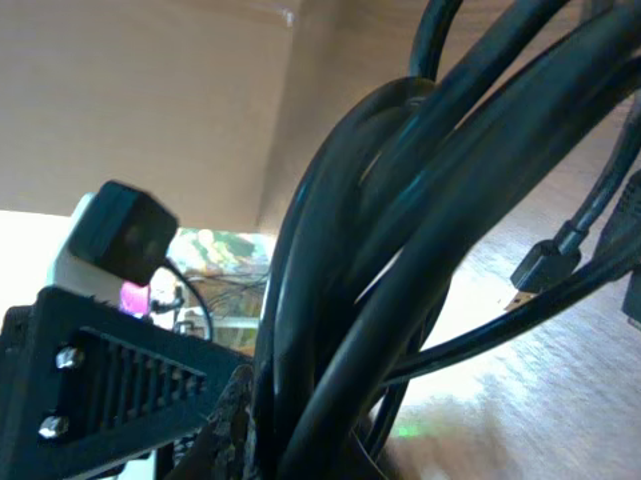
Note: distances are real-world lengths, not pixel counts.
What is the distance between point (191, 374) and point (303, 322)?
0.258 feet

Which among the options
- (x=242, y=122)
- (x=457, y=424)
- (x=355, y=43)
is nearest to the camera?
(x=457, y=424)

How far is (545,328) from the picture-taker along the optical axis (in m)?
0.231

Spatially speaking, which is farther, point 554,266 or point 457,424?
point 457,424

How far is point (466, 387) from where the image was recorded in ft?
0.915

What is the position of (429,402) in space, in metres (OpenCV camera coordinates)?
(0.076, 0.115, 0.313)

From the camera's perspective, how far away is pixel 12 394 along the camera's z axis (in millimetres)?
130

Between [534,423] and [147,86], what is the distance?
0.703 meters

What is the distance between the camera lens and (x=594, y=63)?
7.3 centimetres

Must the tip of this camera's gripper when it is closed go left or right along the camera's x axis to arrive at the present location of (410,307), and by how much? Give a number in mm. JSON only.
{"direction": "right", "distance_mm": 21}

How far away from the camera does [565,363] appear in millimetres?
219

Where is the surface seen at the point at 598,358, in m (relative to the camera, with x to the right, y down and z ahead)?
(0.125, 0.053, 0.204)

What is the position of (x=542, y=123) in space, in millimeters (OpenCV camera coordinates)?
(34, -18, 69)

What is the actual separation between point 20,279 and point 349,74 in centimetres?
238.8

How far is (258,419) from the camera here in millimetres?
71

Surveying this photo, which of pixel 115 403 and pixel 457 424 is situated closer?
pixel 115 403

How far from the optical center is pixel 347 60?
50.7 cm

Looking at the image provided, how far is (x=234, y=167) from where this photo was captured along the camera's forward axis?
804 millimetres

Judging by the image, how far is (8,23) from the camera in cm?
59.7

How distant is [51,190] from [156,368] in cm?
72.4

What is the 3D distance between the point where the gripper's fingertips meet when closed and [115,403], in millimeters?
76

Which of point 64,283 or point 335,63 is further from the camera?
point 335,63

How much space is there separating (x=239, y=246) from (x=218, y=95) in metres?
1.933

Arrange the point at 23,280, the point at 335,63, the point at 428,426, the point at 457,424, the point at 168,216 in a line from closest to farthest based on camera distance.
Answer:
the point at 168,216, the point at 457,424, the point at 428,426, the point at 335,63, the point at 23,280

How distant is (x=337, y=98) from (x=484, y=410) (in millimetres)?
388

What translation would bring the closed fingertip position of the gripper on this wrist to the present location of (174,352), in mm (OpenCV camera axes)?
(-42, 4, 49)

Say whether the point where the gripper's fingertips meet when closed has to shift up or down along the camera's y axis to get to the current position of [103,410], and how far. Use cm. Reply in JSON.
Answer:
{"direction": "down", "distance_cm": 2.1}
